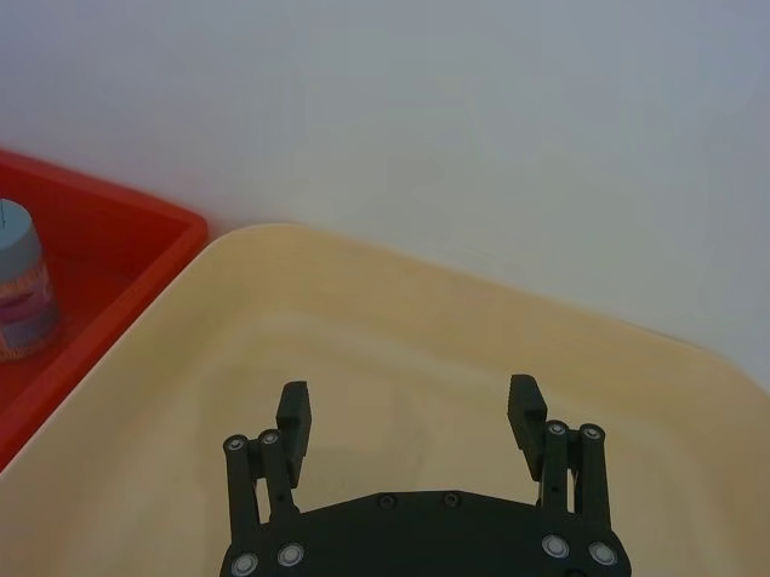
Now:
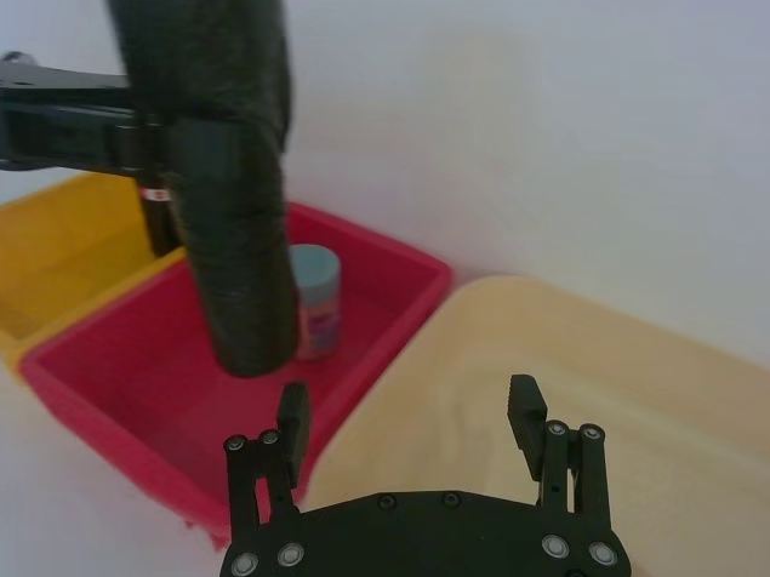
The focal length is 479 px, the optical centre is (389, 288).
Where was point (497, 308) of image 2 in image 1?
[270, 263]
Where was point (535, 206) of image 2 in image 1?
[296, 135]
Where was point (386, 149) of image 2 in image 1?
[95, 62]
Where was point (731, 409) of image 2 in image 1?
[513, 342]
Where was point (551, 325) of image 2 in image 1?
[332, 277]
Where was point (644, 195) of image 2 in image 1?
[412, 116]
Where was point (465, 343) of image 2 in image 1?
[235, 309]
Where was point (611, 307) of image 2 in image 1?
[393, 250]
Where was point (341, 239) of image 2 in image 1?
[51, 190]
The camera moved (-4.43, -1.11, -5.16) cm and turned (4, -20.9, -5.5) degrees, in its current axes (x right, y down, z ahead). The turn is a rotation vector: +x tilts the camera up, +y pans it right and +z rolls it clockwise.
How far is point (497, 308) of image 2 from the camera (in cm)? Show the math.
In image 1: (270, 263)
Lens distortion: small
Without the rotation = (270, 263) rotated by (-4, 20.9, 5.5) degrees = (448, 294)
Disparity in x = 448 - 497 = -49 px
Pixels from centre = 448 - 389 = 59 px
Depth = (focal length × move right - pixels from centre × move ahead) / disparity = (479 × (-4.43) - 59 × (-5.16)) / (-49) = (-2121.97 - (-304.44)) / (-49) = -1817.53 / (-49) = 37.1 cm
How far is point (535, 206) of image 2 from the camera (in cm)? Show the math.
In image 1: (296, 135)
Lens distortion: small
Without the rotation = (296, 135) rotated by (-4, 20.9, 5.5) degrees = (486, 172)
Disparity in x = 486 - 535 = -49 px
Pixels from centre = 486 - 389 = 97 px
Depth = (focal length × move right - pixels from centre × move ahead) / disparity = (479 × (-4.43) - 97 × (-5.16)) / (-49) = (-2121.97 - (-500.52)) / (-49) = -1621.45 / (-49) = 33.1 cm
